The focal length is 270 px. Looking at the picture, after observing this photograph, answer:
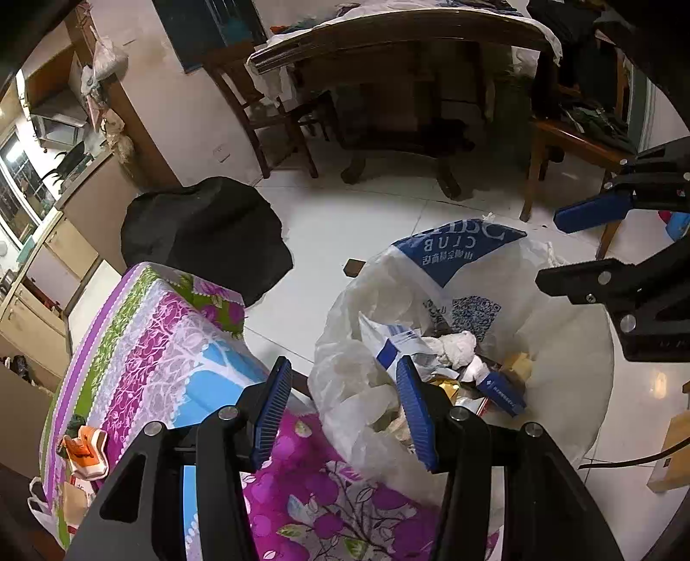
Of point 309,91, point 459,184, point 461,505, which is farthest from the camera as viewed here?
point 459,184

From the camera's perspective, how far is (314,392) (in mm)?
172

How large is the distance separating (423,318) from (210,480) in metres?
0.283

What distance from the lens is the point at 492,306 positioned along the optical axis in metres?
0.284

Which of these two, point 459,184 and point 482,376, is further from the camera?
point 459,184

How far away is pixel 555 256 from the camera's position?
0.604ft

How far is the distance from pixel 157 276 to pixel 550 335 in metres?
0.483

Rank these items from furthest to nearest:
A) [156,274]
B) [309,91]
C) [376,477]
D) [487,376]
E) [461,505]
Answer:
[309,91] > [156,274] > [487,376] > [376,477] > [461,505]

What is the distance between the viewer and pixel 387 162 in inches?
49.74

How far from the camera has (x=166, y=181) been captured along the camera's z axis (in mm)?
1084

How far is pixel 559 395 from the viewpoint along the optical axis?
169 millimetres

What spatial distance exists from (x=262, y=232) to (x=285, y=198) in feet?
1.078

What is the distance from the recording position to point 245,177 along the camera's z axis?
146.1 centimetres

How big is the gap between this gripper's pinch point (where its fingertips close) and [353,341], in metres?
0.071

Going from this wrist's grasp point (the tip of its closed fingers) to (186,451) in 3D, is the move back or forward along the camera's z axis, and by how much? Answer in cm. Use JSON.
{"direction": "back", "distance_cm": 7.1}

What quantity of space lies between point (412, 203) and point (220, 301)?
2.801 feet

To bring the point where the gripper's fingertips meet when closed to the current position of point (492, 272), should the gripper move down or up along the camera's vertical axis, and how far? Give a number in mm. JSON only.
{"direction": "up", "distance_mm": 57}

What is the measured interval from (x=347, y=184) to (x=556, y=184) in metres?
1.067

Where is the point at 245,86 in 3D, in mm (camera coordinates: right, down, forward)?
(-595, -1244, 1141)

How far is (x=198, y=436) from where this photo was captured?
0.059 metres

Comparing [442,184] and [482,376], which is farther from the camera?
[442,184]

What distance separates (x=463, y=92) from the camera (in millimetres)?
1114

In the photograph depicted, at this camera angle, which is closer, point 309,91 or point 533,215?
point 309,91

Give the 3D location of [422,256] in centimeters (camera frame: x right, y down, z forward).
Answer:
(7.3, -3.5, 23.9)

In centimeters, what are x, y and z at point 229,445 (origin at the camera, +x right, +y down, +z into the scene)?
(-3.2, 4.2, 6.0)

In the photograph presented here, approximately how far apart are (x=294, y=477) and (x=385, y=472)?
0.182 feet

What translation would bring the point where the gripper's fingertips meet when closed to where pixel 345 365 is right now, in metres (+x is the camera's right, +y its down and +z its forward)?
(0.001, 0.017, 0.055)
